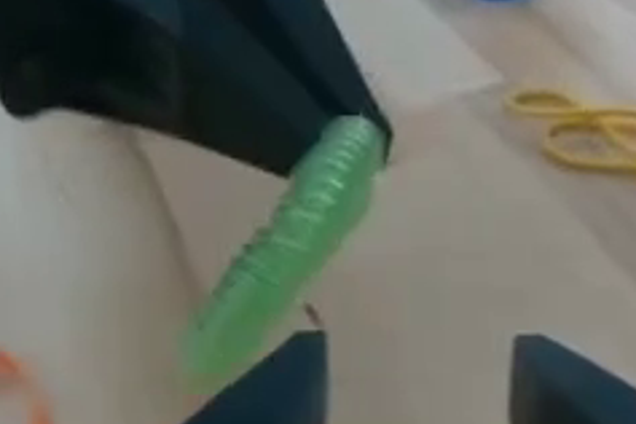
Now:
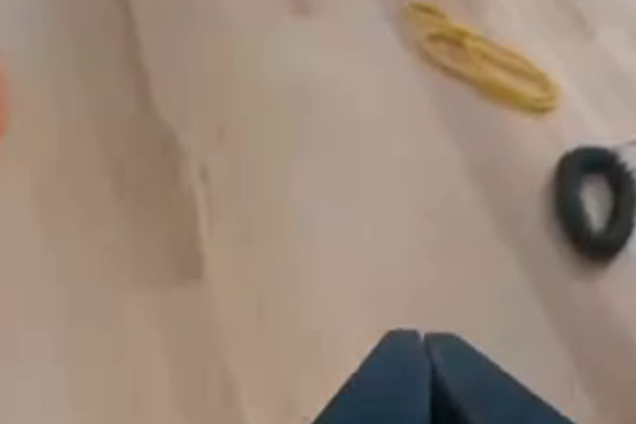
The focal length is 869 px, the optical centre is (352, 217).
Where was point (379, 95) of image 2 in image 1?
[511, 238]
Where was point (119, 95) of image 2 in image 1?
[187, 364]
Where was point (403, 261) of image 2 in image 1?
out of view
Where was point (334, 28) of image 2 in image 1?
[428, 165]
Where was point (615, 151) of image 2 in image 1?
out of view
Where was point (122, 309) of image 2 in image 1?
out of view
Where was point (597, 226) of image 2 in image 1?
out of view
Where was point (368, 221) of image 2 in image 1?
out of view
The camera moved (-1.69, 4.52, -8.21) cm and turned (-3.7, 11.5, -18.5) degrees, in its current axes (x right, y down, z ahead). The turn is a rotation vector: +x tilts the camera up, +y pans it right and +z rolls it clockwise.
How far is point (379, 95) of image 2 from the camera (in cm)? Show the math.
In image 1: (511, 238)
Lens distortion: small
Corrected for the turn = (511, 238) rotated by (3.7, -11.5, 18.5) degrees = (332, 204)
Shift in y = 204 - 95 = 109 px
Pixels from centre = 204 - 217 = -13 px
Depth = (focal length · move down - pixels from centre · move ahead) / shift = (869 · 4.52 - (-13) · (-8.21)) / 109 = (3927.88 - 106.73) / 109 = 3821.15 / 109 = 35.1 cm
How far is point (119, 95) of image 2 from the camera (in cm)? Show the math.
In image 1: (187, 364)
Lens distortion: small
Corrected for the turn = (187, 364) rotated by (3.7, -11.5, 18.5) degrees = (-31, 223)
Shift in x = -31 - 119 = -150 px
Pixels from centre = -31 - 352 = -383 px
Depth = (focal length · move right - pixels from centre · move ahead) / shift = (869 · (-1.69) - (-383) · (-8.21)) / (-150) = (-1468.61 - 3144.43) / (-150) = -4613.04 / (-150) = 30.8 cm
